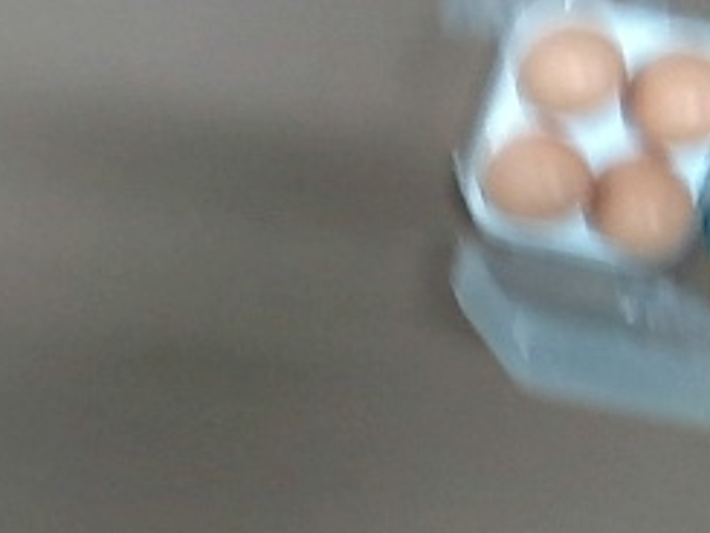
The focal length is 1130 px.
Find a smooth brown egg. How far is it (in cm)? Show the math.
Position in the image: (641, 212)
Edges: (597, 183), (690, 230)
Apparent span = √((690 − 597)² + (230 − 183)²) = 104 px
Real span ≈ 4.2 cm
Depth = focal length × real span ÷ apparent span = 1130 × 4.2 ÷ 104 = 45.6 cm
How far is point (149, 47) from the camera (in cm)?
47.1
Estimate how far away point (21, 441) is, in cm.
54.0
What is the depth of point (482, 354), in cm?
52.9
